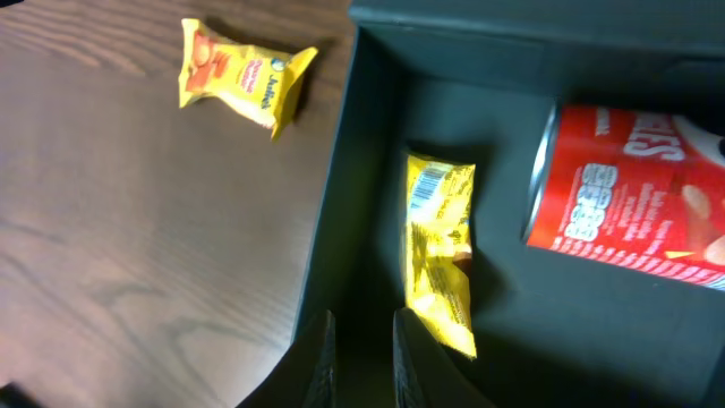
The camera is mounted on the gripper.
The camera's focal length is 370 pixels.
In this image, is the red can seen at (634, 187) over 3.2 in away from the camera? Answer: yes
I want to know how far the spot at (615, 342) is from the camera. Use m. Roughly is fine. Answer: 0.19
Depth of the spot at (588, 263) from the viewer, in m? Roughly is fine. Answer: 0.20
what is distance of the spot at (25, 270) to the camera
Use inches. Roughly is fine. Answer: 16
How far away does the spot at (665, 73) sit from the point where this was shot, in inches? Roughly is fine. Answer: 5
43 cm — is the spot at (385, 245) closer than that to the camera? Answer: yes
